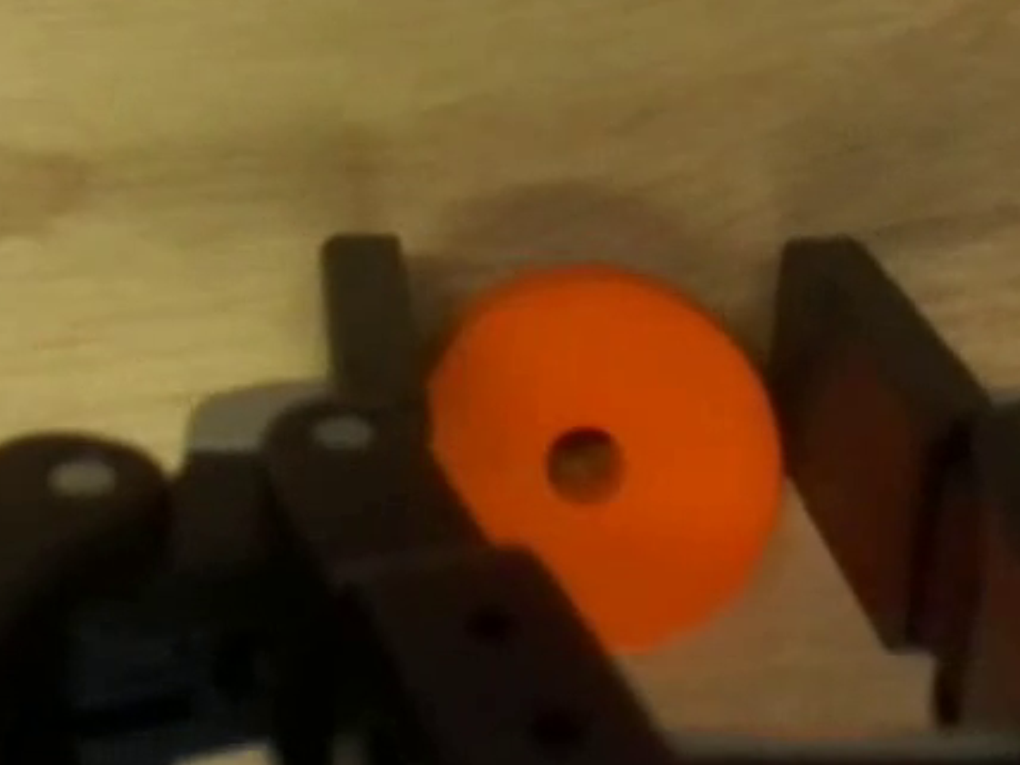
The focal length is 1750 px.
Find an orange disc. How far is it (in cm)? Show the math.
Position in the image: (601, 411)
Endpoints: (471, 307), (752, 565)
Size in pixels = √((752 - 471)² + (565 - 307)²) = 381 px
True size ≈ 3.6 cm
Depth = focal length · true size / size in pixels = 1750 · 3.6 / 381 = 16.5 cm
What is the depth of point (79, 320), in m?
0.178
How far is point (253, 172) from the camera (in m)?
0.177
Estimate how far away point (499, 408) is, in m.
0.168
